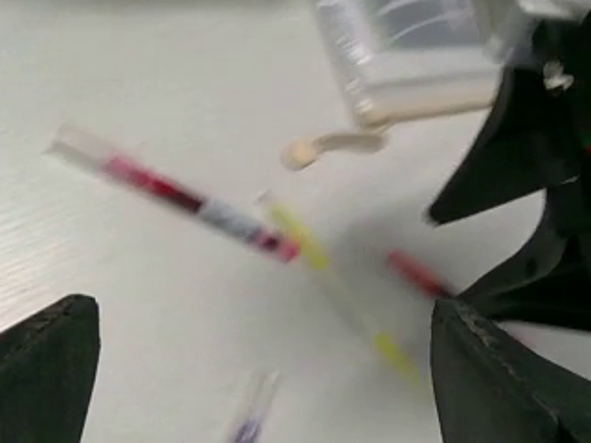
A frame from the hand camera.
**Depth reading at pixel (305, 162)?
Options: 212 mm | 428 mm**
428 mm

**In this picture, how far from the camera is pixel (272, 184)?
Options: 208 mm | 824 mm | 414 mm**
414 mm

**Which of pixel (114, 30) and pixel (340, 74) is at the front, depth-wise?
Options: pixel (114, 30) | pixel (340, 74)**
pixel (114, 30)

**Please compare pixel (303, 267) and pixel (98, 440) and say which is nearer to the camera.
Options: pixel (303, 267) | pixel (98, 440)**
pixel (98, 440)

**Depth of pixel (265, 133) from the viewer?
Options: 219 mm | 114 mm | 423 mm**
423 mm

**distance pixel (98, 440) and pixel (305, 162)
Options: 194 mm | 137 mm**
194 mm

